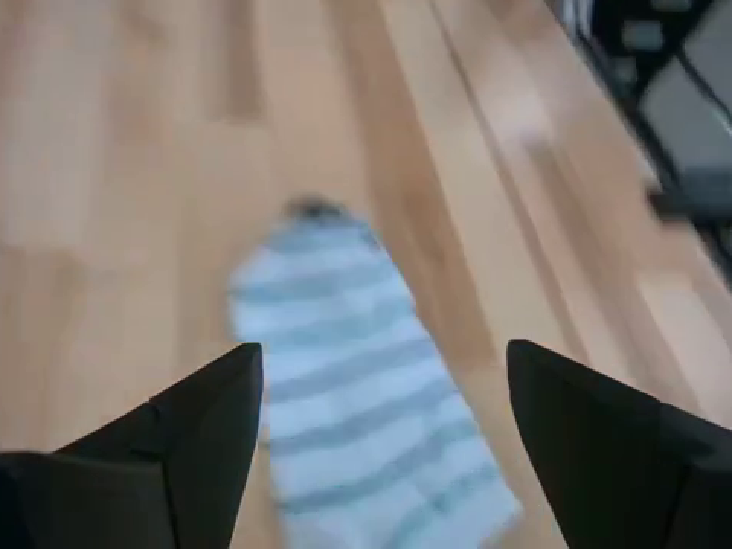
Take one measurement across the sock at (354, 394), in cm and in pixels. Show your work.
Physical span ≈ 8.2 cm
Opposite edges: (267, 439), (438, 352)
Span in pixels = √((438 - 267)² + (439 - 352)²) = 192 px
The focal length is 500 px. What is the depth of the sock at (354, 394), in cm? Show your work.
Distance from the camera = focal length × physical span / span in pixels = 500 × 8.2 / 192 = 21.4 cm
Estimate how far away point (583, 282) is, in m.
0.259
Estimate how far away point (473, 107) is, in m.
0.325
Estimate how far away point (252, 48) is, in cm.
32.7
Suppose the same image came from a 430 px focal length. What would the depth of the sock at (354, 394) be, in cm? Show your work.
Distance from the camera = focal length × physical span / span in pixels = 430 × 8.2 / 192 = 18.4 cm
